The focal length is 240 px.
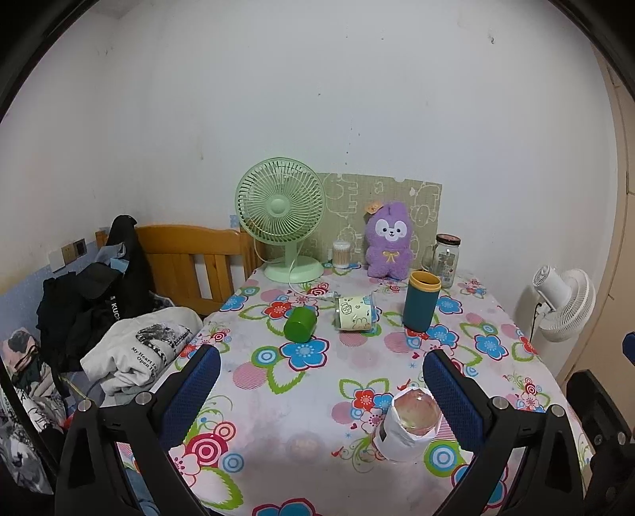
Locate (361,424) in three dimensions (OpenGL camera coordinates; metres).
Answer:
(0.054, -0.191, -0.273)

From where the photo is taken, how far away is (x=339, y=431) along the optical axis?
10.38 inches

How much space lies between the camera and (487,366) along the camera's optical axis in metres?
0.34

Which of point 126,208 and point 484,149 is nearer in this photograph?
point 484,149

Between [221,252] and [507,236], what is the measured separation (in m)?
1.02

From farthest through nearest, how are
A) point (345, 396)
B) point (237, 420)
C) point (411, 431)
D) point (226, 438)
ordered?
1. point (345, 396)
2. point (237, 420)
3. point (226, 438)
4. point (411, 431)

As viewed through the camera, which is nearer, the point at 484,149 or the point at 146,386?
the point at 146,386

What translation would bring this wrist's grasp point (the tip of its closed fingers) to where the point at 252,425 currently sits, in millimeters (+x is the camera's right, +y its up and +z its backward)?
(-87, -157, -137)

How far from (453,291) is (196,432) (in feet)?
2.20

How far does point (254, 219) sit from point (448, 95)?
70.9 centimetres

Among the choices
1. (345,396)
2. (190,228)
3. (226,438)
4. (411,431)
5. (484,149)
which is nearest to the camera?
(411,431)

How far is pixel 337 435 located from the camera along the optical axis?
10.16 inches

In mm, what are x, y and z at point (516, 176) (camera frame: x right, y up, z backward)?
(681, 352, -585)

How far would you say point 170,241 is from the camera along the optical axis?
2.662ft

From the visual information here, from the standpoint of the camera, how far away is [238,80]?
0.58m

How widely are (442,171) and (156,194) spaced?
104.0cm

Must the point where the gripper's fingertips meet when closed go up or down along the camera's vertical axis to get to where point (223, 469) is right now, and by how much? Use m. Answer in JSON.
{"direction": "down", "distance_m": 0.186}

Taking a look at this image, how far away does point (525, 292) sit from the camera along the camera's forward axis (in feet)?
2.41

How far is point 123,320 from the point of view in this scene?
0.57 m

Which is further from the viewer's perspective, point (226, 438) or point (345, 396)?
point (345, 396)

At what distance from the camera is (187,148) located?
693mm

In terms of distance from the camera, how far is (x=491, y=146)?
1.864 feet

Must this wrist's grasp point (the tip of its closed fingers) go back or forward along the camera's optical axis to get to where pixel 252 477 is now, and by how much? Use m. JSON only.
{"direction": "forward", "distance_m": 0.066}

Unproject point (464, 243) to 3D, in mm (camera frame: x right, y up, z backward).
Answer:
(484, 113, -713)

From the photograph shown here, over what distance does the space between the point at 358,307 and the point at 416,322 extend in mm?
125

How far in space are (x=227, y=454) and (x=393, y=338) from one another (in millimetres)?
346

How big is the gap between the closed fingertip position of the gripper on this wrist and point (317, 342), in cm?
31.3
